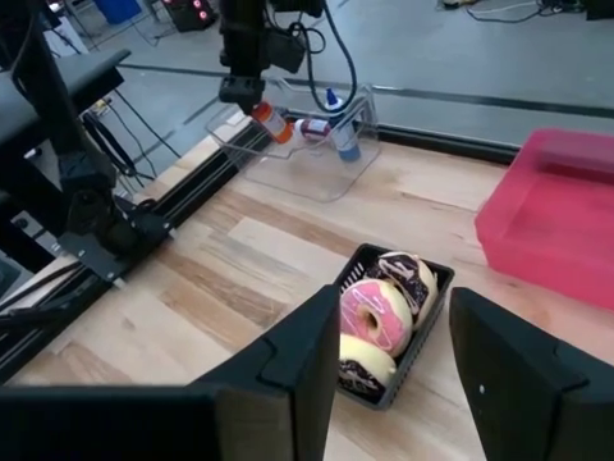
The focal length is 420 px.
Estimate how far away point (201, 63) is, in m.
3.95
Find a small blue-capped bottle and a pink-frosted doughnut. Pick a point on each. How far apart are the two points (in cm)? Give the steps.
Small blue-capped bottle: pixel (344, 136), depth ≈ 63.3 cm
Pink-frosted doughnut: pixel (375, 311), depth ≈ 39.7 cm
Difference in the image plane ≈ 22.5 cm
Depth difference = 63.3 − 39.7 = 23.6 cm
Total distance = √(difference in the image plane² + depth difference²) = √(22.5² + 23.6²) = 32.6 cm
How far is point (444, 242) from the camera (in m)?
0.51
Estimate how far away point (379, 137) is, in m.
0.70
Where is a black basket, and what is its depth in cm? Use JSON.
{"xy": [370, 251], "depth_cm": 46.6}
